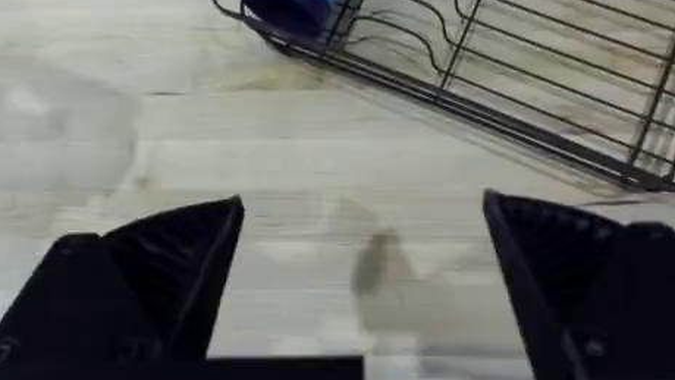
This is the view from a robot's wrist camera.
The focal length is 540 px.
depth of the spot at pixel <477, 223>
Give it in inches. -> around 17.5 in
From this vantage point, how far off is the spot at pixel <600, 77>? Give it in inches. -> around 17.7 in
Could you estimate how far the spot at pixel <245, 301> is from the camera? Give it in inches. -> around 18.3 in
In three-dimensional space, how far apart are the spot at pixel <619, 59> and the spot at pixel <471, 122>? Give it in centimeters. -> around 13.8 cm
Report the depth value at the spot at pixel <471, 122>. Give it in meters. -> around 0.461 m
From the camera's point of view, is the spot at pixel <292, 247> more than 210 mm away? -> yep
